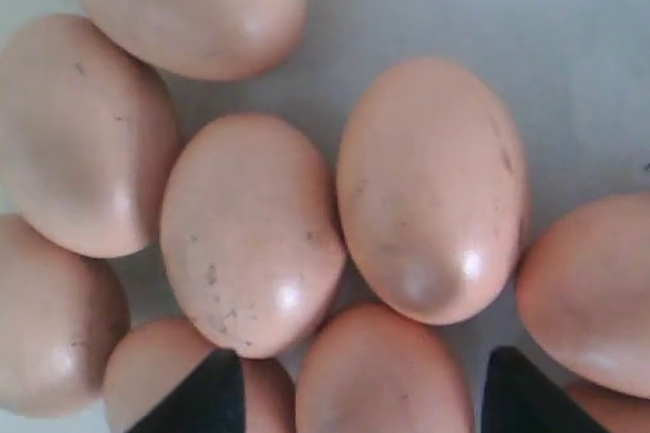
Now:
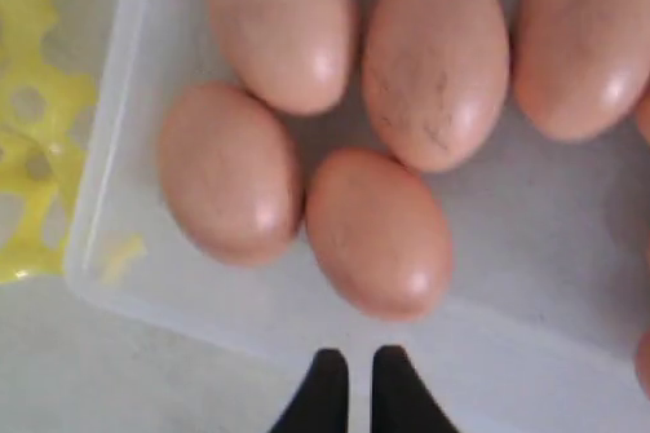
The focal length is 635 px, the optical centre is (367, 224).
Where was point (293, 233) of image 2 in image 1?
[94, 385]
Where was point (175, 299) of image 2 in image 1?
[26, 421]
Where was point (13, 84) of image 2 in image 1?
out of view
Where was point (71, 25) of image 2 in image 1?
out of view
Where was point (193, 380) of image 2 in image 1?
out of view
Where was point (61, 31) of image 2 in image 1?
out of view
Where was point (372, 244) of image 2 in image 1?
hidden
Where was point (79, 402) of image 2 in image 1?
out of view
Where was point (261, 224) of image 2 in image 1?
[35, 382]
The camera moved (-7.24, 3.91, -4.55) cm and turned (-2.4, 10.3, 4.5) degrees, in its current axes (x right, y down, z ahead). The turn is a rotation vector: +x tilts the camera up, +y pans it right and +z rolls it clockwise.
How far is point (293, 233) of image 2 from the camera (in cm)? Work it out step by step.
Match in image 1: (94, 385)
Lens distortion: small
With the camera's turn undone = (94, 385) rotated by (2.4, -10.3, -4.5) degrees = (-36, 399)
Parallax in x = -36 - 293 = -329 px
Pixels from centre = -36 - 367 = -403 px
Depth = (focal length * move right - pixels from centre * move ahead) / parallax = (635 * (-7.24) - (-403) * (-4.55)) / (-329) = (-4597.4 - 1833.65) / (-329) = -6431.05 / (-329) = 19.5 cm
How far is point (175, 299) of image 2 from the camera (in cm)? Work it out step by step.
Match in image 1: (26, 421)
Lens distortion: small
With the camera's turn undone = (26, 421) rotated by (2.4, -10.3, -4.5) degrees = (-114, 448)
Parallax in x = -114 - 175 = -289 px
Pixels from centre = -114 - 367 = -481 px
Depth = (focal length * move right - pixels from centre * move ahead) / parallax = (635 * (-7.24) - (-481) * (-4.55)) / (-289) = (-4597.4 - 2188.55) / (-289) = -6785.95 / (-289) = 23.5 cm
